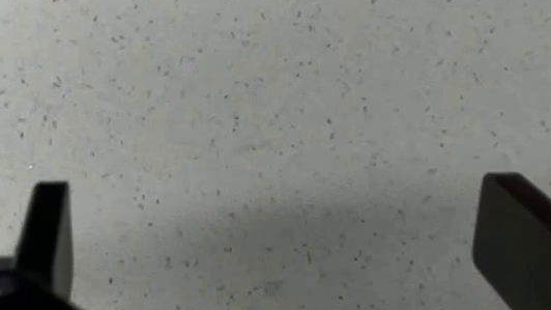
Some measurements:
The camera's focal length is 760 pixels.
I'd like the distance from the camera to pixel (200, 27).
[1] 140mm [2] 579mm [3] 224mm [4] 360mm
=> 4
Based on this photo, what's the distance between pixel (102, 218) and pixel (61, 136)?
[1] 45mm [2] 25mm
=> 1
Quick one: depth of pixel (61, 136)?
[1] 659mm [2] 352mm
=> 2
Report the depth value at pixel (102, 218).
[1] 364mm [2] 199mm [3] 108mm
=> 1
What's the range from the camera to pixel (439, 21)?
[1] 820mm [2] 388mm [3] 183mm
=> 2
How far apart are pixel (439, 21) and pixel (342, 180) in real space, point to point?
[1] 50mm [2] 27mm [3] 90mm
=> 3
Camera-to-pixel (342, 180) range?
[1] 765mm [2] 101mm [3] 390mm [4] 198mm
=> 3
